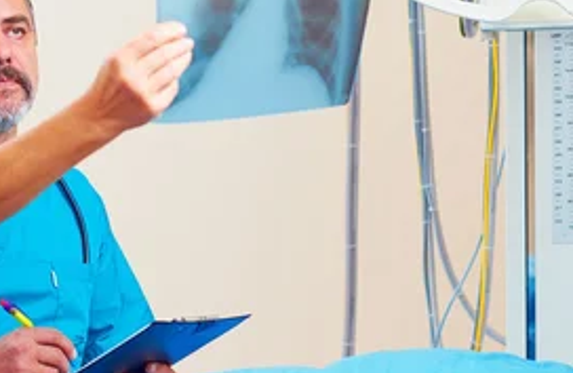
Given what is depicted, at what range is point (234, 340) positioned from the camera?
382 cm

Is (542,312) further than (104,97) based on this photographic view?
Yes

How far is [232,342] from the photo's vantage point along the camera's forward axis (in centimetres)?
382

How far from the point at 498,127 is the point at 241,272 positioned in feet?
4.08

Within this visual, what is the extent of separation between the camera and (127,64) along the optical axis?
1.38 m

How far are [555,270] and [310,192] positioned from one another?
1.34 m

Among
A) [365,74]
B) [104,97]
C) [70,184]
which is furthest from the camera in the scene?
[365,74]

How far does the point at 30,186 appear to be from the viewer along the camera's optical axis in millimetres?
1406

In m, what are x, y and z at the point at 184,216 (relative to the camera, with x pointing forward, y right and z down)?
(3.72, -0.24, 0.07)

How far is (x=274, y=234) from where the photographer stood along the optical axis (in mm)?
3722

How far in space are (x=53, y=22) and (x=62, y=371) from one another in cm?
189

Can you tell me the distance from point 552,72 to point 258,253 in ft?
4.85

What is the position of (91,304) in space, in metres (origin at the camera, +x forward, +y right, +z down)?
(2.23, -0.28, 0.17)

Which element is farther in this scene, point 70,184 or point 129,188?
point 129,188

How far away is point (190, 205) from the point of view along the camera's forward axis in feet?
12.2

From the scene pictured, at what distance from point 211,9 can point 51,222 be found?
0.38 metres

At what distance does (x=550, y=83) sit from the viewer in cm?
237

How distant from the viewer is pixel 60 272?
7.03ft

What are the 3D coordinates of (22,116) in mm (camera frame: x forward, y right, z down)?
(2187, -373, -98)

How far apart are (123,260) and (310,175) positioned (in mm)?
1467

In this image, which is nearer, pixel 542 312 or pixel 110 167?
pixel 542 312

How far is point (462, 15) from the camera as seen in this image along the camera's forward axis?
213cm

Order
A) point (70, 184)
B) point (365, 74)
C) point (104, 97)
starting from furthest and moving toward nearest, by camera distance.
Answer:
point (365, 74) > point (70, 184) > point (104, 97)
